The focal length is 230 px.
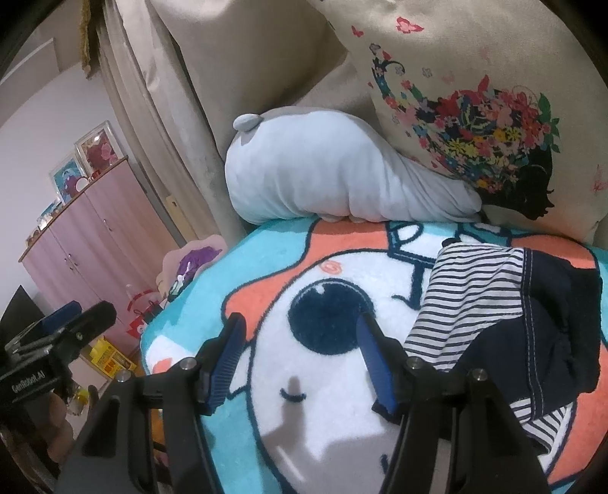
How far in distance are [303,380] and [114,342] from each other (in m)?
1.982

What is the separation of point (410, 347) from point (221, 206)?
48.5 cm

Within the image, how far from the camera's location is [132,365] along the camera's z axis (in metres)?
1.368

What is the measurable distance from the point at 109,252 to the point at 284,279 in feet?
5.371

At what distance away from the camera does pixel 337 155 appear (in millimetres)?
262

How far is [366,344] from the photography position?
0.333 feet

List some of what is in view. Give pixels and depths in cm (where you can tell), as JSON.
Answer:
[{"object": "floral cushion", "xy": [475, 114], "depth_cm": 12.9}, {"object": "pants", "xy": [532, 304]}, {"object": "cartoon blanket", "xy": [323, 399], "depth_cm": 16.3}]

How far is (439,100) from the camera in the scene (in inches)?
5.78

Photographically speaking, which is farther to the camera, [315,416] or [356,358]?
[356,358]

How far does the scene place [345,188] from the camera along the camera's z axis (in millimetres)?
283

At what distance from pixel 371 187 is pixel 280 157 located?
129 millimetres

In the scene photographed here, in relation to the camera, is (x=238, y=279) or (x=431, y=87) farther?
(x=238, y=279)

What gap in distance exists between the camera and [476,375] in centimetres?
5.9

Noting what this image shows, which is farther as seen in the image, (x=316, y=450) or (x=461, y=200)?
(x=461, y=200)

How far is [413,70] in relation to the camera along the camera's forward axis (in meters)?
0.140

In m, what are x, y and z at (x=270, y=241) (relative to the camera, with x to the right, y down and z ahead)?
(-0.055, -0.026, 0.406)

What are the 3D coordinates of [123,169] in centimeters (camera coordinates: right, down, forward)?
(-127.4, -61.3, 122.0)

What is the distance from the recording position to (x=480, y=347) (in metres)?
0.112
